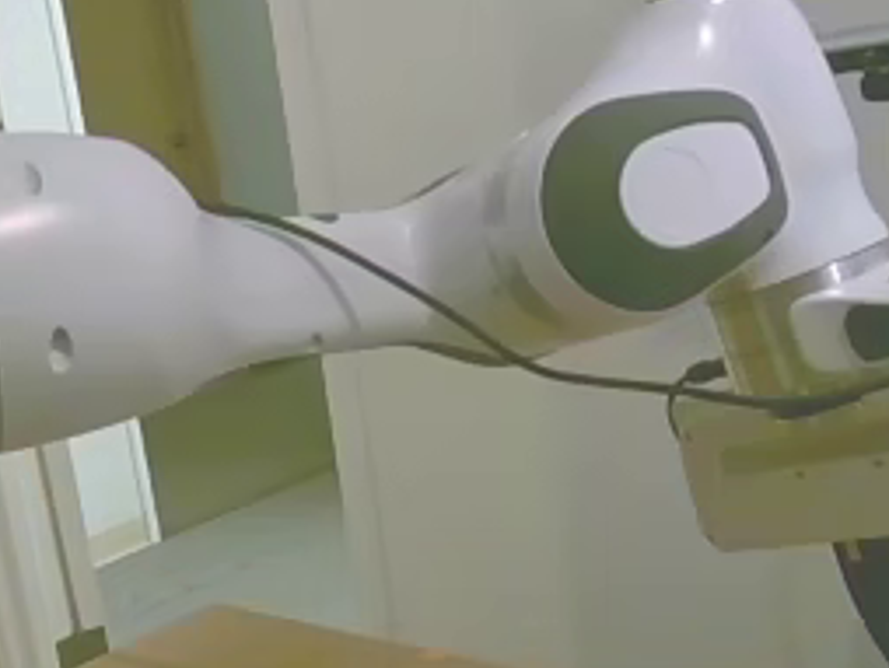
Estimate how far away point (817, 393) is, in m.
0.598
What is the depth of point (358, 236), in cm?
61.4
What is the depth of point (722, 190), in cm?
53.8
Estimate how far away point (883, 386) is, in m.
0.569
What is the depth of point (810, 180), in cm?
57.5
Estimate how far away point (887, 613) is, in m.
0.632
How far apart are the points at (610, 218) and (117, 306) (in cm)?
19.3
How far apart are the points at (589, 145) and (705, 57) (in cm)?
7.8
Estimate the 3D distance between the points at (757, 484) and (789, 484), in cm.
1.9
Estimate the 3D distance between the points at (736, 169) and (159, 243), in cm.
23.1
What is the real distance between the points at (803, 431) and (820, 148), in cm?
12.9
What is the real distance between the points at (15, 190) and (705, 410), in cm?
36.0
